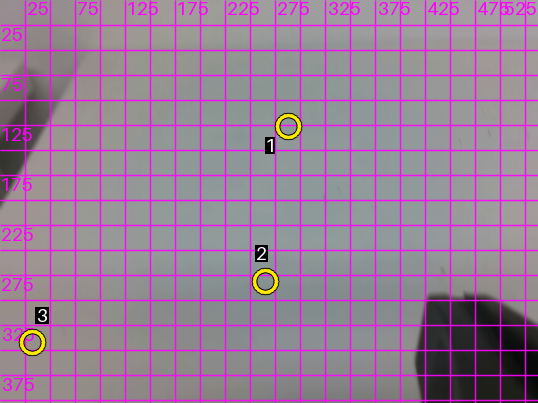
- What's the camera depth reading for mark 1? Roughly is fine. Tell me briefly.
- Roughly 471 millimetres from the viewpoint.
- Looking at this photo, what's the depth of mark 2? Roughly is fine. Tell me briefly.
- It's 327 millimetres away.
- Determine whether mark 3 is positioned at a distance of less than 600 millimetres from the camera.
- Yes.
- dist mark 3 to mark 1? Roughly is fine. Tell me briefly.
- Just about 277 millimetres.
